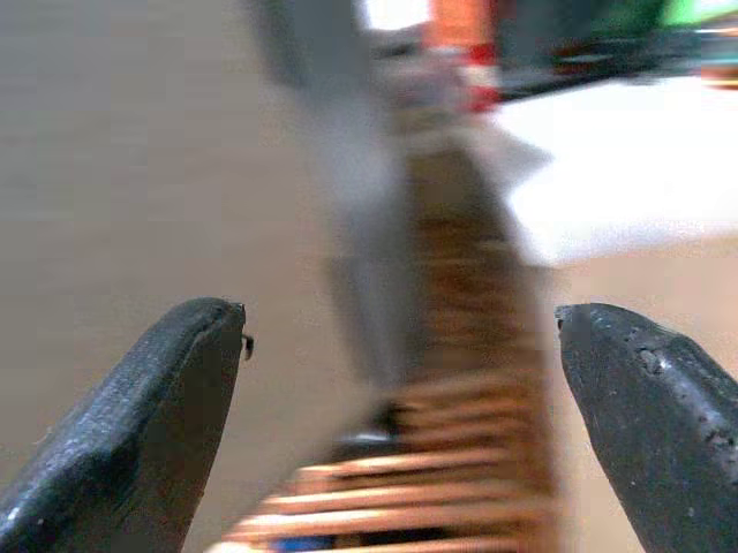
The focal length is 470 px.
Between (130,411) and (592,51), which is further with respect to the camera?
(592,51)

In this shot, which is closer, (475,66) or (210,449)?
(210,449)

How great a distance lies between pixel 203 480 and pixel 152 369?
2.6cm

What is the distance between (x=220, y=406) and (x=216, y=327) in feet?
0.050

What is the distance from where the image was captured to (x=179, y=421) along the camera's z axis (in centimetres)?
7.0

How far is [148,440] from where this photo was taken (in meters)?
0.062

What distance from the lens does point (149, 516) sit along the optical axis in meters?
0.064

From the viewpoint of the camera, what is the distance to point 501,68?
2.997ft

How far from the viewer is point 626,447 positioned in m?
0.076

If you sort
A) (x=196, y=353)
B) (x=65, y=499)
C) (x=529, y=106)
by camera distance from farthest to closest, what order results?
1. (x=529, y=106)
2. (x=196, y=353)
3. (x=65, y=499)

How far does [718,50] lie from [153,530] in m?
1.095

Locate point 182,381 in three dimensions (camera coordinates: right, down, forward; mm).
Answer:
(-28, 17, 70)

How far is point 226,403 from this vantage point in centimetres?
9.2

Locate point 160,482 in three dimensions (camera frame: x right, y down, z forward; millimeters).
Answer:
(-29, 30, 66)

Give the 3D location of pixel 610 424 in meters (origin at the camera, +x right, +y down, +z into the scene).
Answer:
(0.041, 0.026, 0.080)

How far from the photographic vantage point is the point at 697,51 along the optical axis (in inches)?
33.44

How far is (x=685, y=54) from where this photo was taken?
33.77 inches

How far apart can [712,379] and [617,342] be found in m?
0.015

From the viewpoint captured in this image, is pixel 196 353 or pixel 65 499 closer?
pixel 65 499

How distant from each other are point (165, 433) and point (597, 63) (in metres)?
1.071

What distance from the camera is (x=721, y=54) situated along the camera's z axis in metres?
0.826

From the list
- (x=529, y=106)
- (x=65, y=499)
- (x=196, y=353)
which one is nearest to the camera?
(x=65, y=499)
